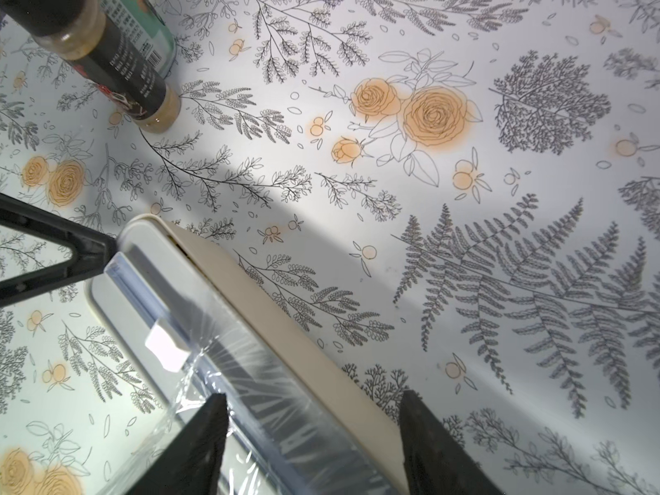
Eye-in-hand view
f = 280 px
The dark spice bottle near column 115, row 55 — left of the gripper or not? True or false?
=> true
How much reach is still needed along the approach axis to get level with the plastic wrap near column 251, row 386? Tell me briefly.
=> Approx. 0.3 inches.
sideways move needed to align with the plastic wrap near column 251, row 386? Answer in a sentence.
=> My estimate is 0.9 inches to the left.
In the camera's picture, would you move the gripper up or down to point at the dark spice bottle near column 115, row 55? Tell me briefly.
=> In the picture, up.
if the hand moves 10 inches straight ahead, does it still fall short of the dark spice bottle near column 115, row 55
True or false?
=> false
